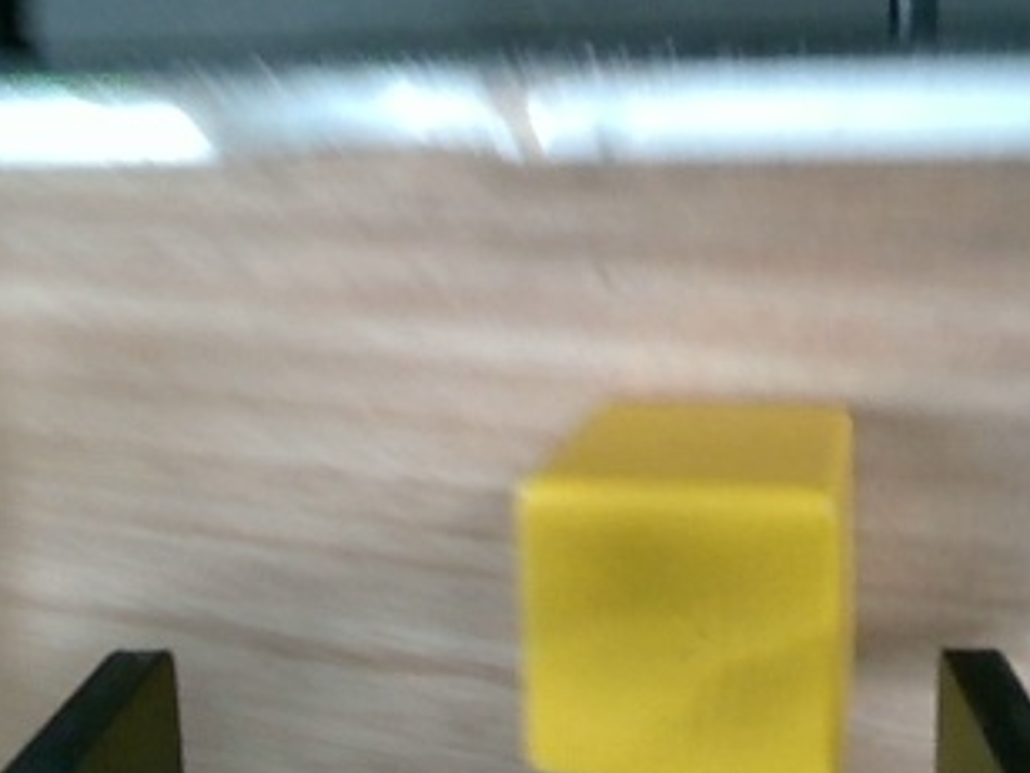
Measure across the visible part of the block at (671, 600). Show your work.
Real size ≈ 5.0 cm
Edges: (520, 600), (854, 600)
Size in pixels = 854 − 520 = 334 px
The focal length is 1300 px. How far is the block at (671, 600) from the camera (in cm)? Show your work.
Depth = focal length × real size ÷ size in pixels = 1300 × 5.0 ÷ 334 = 19.5 cm
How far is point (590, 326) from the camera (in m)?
0.263
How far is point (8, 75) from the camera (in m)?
0.243
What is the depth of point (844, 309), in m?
0.252
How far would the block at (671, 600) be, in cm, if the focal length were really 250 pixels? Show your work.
Depth = focal length × real size ÷ size in pixels = 250 × 5.0 ÷ 334 = 3.7 cm
